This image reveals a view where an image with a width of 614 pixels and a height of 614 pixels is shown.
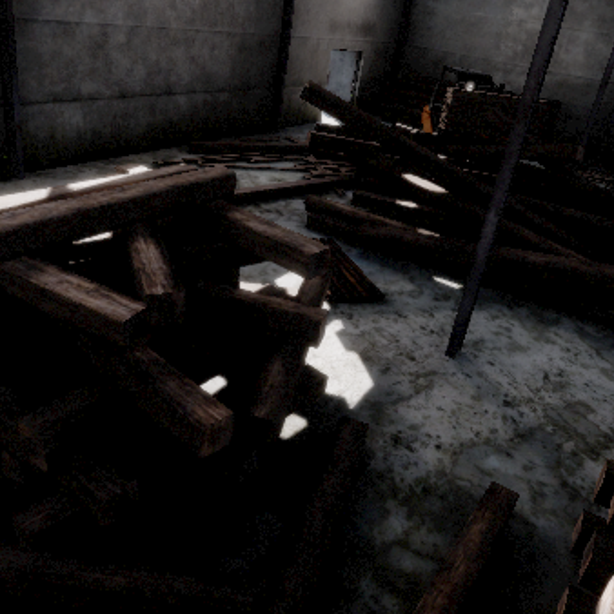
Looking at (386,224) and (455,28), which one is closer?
(386,224)

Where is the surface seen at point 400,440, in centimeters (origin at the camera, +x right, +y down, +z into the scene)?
(86, 121, 535)

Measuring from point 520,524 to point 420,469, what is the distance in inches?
34.4

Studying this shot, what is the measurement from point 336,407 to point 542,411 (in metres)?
2.21

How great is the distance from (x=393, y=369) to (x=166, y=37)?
29.9 ft

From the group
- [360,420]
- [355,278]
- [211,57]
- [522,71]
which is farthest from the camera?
[522,71]

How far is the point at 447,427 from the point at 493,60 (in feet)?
60.1

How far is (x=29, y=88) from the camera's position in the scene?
967 centimetres

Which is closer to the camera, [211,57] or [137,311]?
[137,311]

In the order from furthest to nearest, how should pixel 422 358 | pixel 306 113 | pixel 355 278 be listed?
pixel 306 113 → pixel 355 278 → pixel 422 358

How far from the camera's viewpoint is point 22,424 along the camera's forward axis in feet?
11.5

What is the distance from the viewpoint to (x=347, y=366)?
630 cm

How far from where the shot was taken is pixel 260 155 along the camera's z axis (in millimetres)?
13714

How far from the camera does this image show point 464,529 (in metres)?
4.21

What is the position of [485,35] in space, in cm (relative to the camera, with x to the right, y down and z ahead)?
(628, -953, 1996)

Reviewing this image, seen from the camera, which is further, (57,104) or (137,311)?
(57,104)

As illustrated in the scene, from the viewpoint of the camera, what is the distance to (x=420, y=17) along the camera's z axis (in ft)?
68.4

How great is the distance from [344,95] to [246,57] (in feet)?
22.6

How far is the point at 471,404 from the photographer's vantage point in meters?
6.01

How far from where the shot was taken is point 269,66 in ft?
49.9

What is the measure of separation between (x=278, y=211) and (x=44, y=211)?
6.56 metres

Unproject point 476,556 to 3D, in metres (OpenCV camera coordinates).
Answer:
(1.16, 1.69, 4.01)

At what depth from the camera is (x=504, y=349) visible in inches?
280
